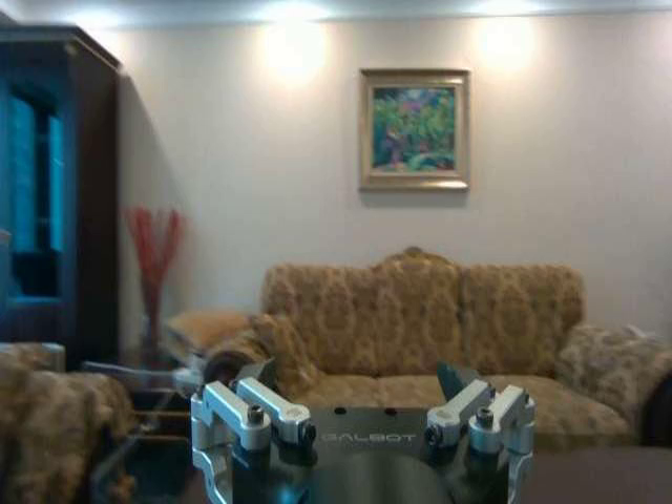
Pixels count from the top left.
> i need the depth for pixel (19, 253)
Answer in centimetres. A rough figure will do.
Depth: 218 centimetres.
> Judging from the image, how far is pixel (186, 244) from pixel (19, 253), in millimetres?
It's about 988 millimetres.
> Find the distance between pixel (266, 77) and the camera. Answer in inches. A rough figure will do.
Its depth is about 100 inches.
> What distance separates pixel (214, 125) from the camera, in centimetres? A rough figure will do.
Its depth is about 255 centimetres.
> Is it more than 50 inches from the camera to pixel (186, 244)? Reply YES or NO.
YES.
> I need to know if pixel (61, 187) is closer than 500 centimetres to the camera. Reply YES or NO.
YES.
